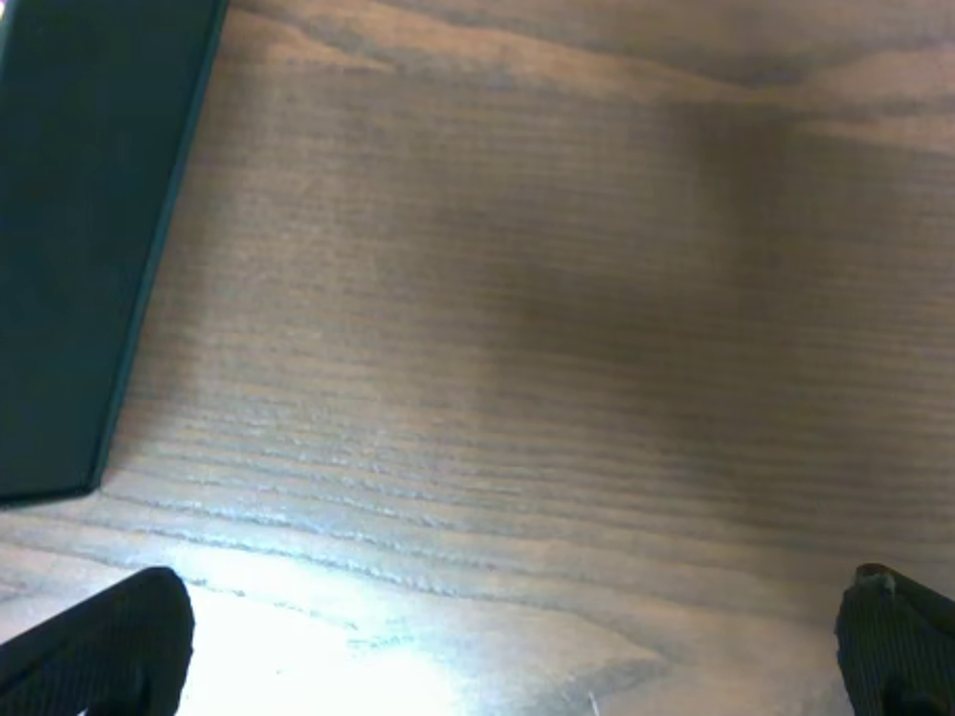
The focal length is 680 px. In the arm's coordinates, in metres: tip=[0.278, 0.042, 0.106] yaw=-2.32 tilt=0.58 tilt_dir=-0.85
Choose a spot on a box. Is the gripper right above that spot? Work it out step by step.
Box: at (5, 392)
Where the gripper would land: (481, 539)
Offset right in the image ≈ -0.110 m
Offset up in the image ≈ 0.038 m
Image right, in the arm's axes = (cos(yaw), sin(yaw)) = (cos(-2.32), sin(-2.32)) = (-0.681, -0.732)
Image up, in the arm's axes = (-sin(yaw), cos(yaw)) = (0.732, -0.681)
Move = offset right * image right + offset up * image up = -0.110 * (-0.681, -0.732) + 0.038 * (0.732, -0.681) = (0.103, 0.055) m
New position = tip + move = (0.278, 0.042) + (0.103, 0.055) = (0.381, 0.097) m
Length of the move = sqrt(0.103^2 + 0.055^2) = 0.117 m
Lined up (within 0.02 m)? 0.117 >= 0.02, so no
